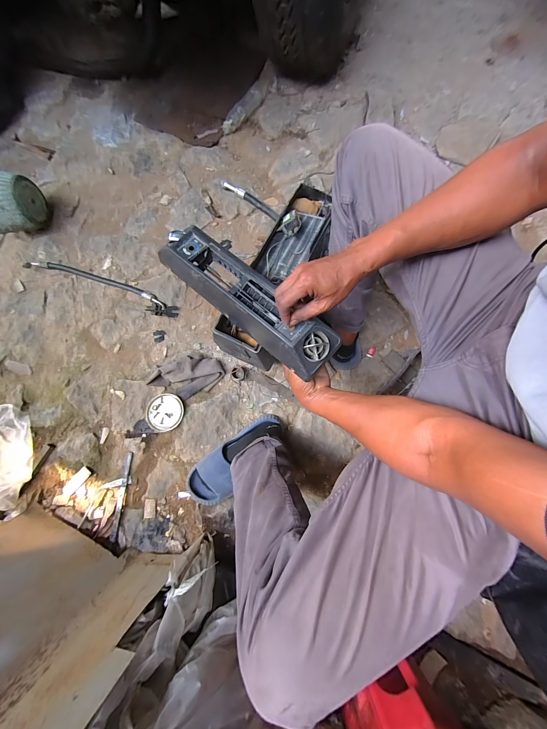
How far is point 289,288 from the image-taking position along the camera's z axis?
377 millimetres

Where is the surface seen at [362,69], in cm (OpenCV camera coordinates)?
(35.3, -116.8, 106.3)

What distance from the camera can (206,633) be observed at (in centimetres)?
49.6

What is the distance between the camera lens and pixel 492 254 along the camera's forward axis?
0.388 m

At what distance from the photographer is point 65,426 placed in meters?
0.756

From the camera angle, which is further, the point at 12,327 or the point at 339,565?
the point at 12,327

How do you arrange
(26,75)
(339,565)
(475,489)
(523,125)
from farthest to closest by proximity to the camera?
(26,75) > (523,125) > (339,565) > (475,489)

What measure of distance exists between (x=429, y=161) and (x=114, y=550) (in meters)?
1.020

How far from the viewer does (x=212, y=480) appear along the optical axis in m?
0.661

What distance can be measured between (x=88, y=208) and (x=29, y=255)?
25.6cm

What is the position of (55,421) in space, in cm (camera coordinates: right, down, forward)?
(-61.6, 16.2, 75.8)

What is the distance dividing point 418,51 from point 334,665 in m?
1.788

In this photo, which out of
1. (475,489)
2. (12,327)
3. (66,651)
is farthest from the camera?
(12,327)

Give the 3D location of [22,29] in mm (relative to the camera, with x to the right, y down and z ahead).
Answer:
(-900, -1202, 963)

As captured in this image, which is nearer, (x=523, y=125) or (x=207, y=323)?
(x=207, y=323)

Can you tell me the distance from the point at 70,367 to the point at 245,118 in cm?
110.0

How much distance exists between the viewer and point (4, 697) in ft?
1.260

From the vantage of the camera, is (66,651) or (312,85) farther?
(312,85)

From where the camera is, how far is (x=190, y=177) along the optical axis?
0.977 m

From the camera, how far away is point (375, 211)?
17.46 inches

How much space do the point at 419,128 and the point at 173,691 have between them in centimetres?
166.5

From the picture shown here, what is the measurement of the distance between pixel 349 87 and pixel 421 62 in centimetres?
29.8

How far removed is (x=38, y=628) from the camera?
0.473m
